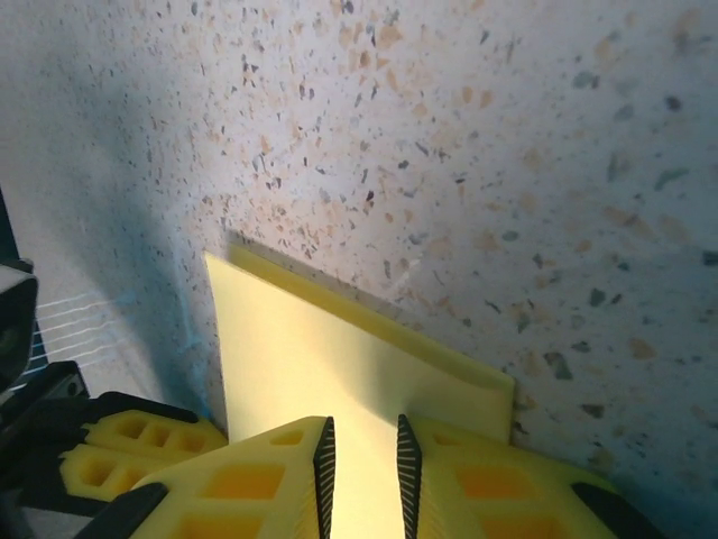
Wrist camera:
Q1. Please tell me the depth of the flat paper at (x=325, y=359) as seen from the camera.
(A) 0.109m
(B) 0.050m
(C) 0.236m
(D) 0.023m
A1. (A)

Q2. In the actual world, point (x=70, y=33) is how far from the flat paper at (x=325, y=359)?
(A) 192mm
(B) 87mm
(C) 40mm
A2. (A)

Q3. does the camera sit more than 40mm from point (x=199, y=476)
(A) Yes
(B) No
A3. (A)

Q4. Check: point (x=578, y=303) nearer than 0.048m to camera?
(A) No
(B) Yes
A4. (A)

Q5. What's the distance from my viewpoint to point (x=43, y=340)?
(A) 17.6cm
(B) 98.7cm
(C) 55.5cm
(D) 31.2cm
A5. (C)

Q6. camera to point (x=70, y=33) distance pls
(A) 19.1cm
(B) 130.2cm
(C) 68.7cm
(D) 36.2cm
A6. (A)

